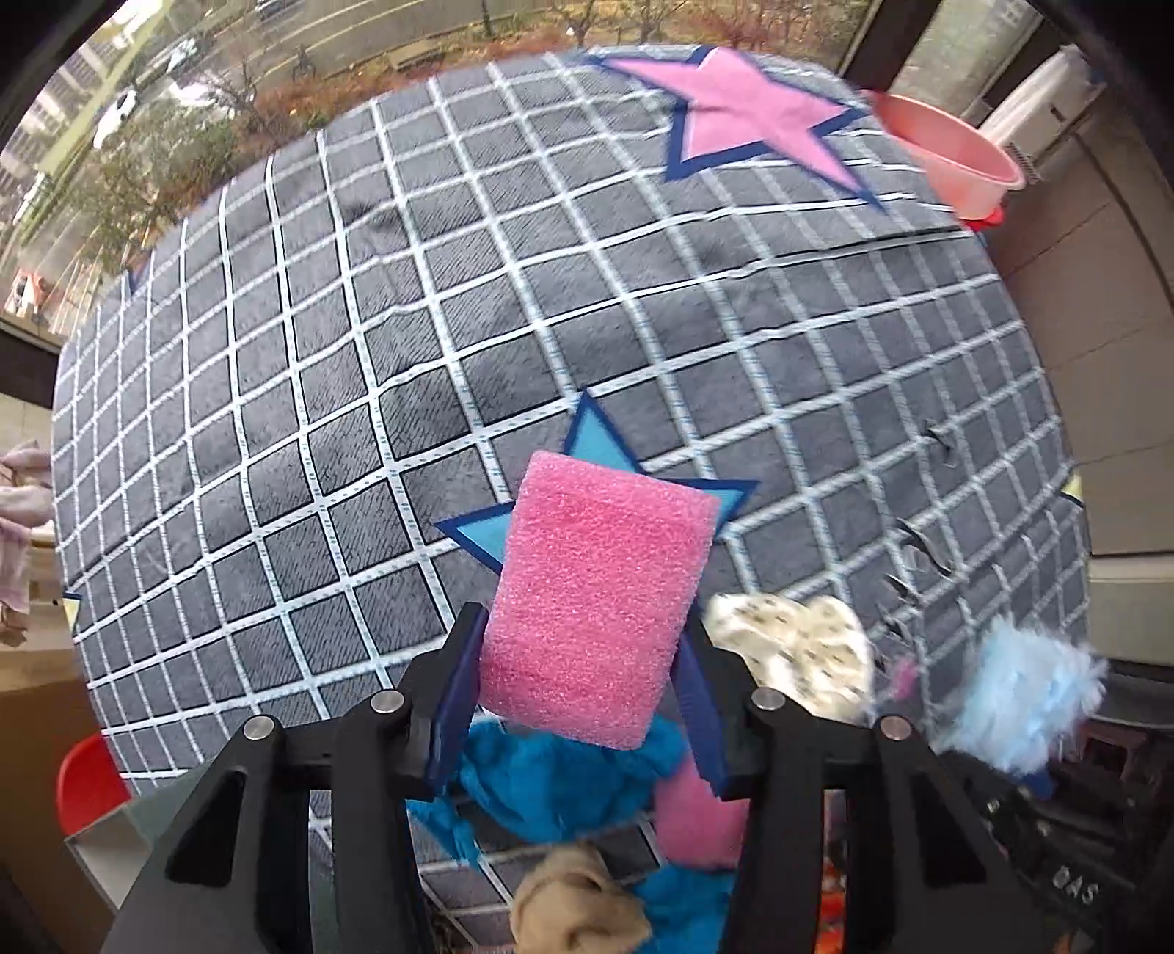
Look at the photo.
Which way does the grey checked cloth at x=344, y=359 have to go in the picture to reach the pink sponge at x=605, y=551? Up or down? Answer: down
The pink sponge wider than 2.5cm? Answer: yes
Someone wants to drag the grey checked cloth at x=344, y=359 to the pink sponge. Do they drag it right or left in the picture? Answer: right
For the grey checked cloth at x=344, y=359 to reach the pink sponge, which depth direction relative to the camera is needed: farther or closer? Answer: closer
